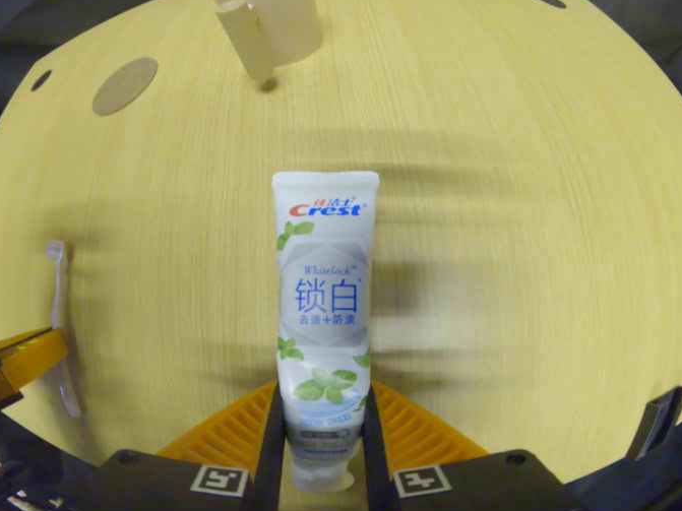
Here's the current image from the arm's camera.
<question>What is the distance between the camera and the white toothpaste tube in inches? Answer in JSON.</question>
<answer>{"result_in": 4.3}</answer>
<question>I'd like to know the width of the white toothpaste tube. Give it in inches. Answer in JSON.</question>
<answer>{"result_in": 1.2}</answer>
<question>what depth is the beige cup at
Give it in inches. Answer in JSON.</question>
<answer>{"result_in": 6.3}</answer>
